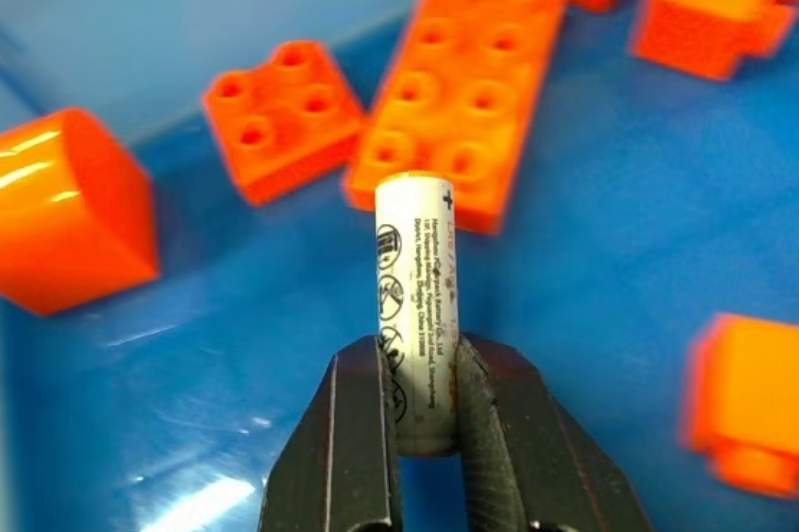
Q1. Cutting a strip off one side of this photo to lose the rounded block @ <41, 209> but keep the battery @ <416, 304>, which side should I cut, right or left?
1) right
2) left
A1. 2

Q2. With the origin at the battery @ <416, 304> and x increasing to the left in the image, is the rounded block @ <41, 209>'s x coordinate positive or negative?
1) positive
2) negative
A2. 1

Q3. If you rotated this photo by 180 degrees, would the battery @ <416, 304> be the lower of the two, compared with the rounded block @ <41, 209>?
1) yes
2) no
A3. 2

